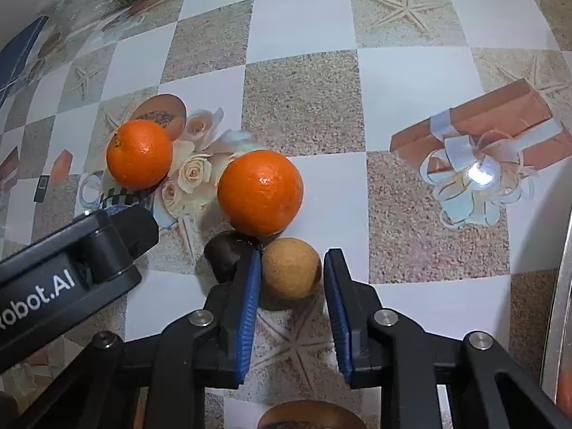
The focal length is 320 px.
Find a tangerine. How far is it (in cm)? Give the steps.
Location: (262, 186)
Edge pixels: (238, 157), (284, 228)
Size in the image = √((284 - 238)² + (228 - 157)²) = 85 px
Physical size ≈ 3.5 cm
Distance = focal length · physical size / size in the image = 320 · 3.5 / 85 = 13.2 cm
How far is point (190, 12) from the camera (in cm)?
22.0
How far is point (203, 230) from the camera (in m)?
0.160
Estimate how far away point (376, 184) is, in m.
0.142
